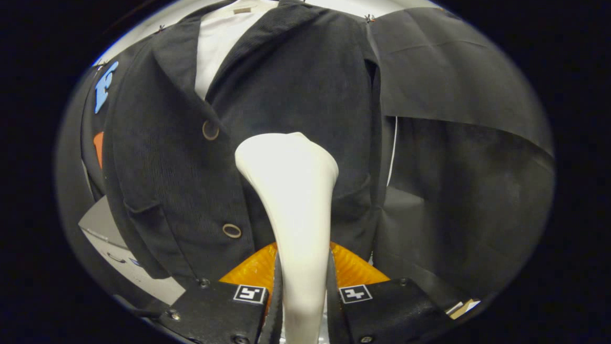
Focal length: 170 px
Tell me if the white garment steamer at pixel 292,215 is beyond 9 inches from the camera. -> nope
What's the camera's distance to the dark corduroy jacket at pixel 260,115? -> 6.3 inches
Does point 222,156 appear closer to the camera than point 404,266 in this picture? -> yep
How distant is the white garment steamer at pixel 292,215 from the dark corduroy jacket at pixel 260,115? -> 4.6 inches
